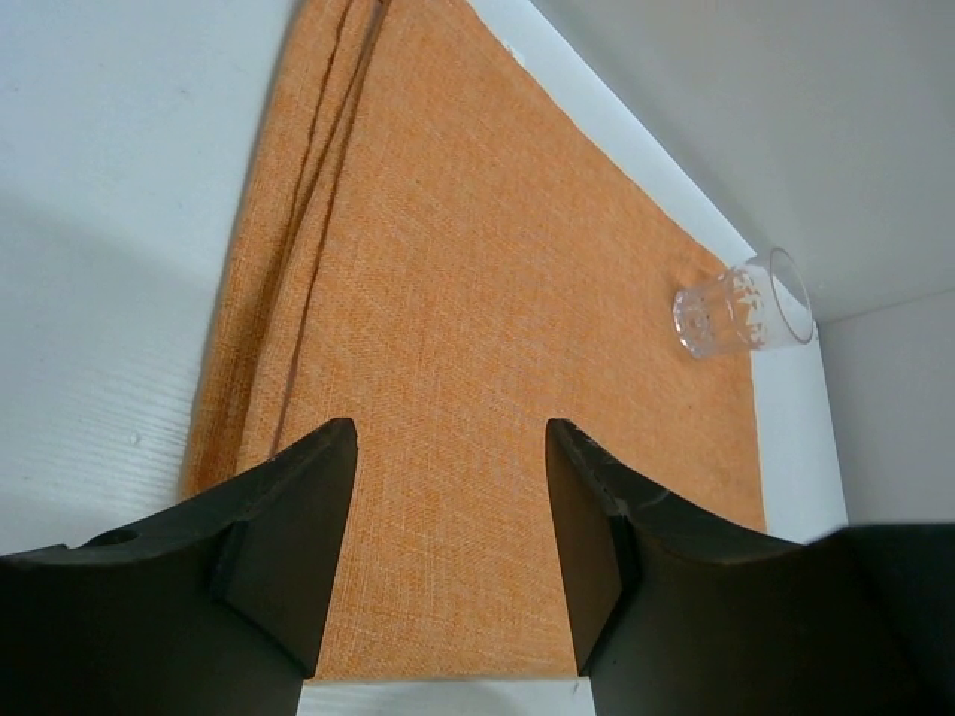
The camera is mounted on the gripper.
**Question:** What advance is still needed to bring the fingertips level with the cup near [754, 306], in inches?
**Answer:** 10.0 inches.

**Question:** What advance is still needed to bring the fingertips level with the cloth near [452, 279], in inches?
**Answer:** 6.4 inches.

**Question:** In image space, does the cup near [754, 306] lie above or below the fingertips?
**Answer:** Above.

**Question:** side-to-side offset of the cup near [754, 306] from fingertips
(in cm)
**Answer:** Right: 22.9 centimetres.

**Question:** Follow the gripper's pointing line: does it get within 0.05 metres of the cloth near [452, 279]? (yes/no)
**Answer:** No.

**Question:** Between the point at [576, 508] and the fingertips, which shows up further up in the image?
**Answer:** The fingertips.

